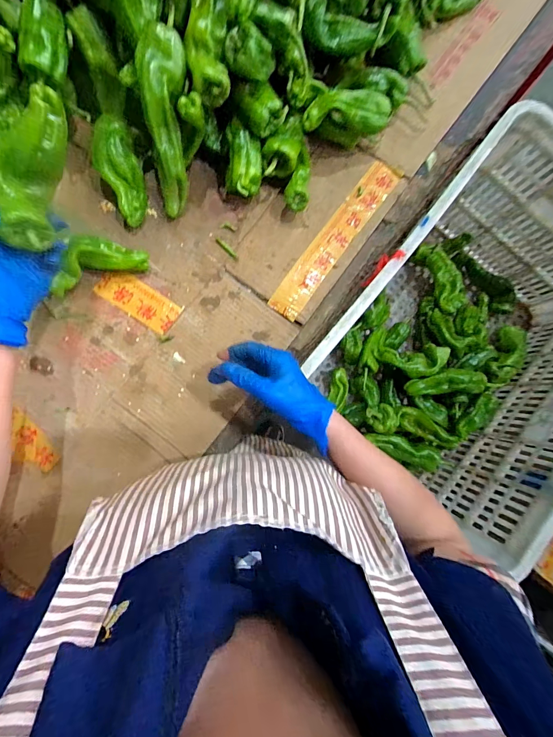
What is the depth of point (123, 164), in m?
0.432
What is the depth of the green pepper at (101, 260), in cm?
44.5
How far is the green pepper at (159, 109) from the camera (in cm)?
42.3
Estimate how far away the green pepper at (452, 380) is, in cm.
63.7
